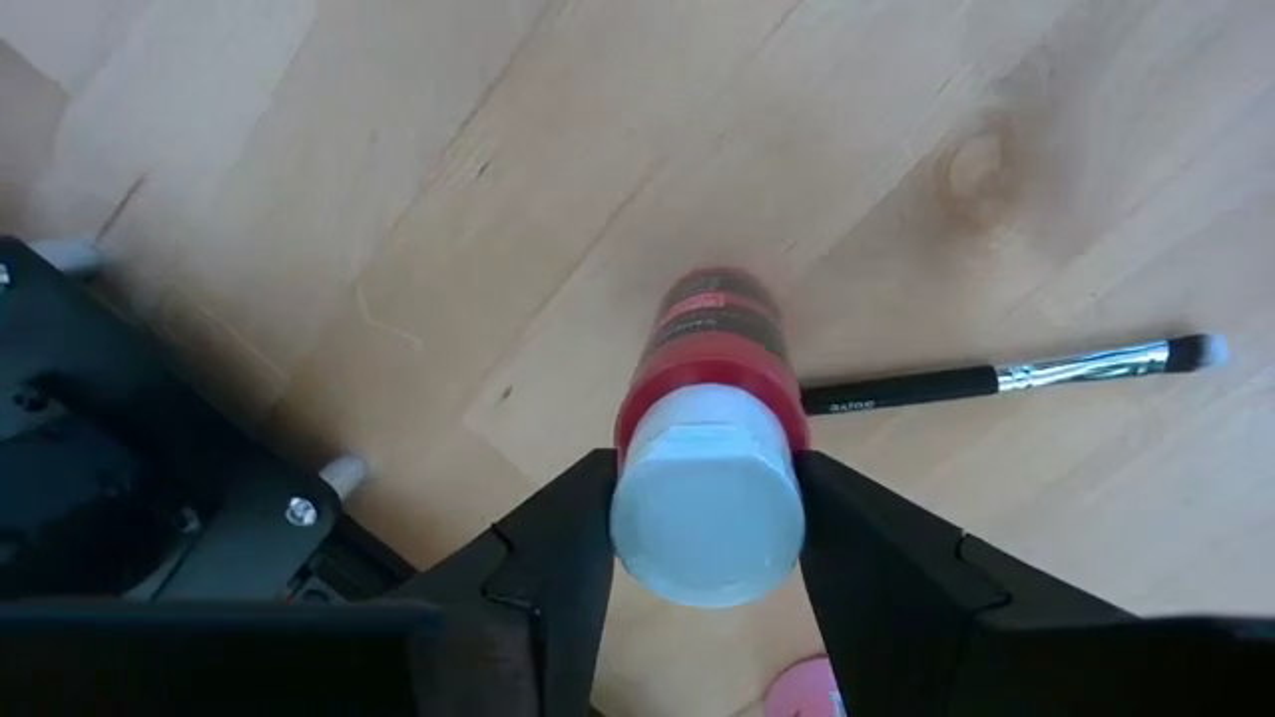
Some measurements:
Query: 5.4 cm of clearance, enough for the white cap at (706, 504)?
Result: Yes
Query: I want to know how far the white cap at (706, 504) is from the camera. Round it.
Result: The z-distance from the camera to the white cap at (706, 504) is 9 cm.
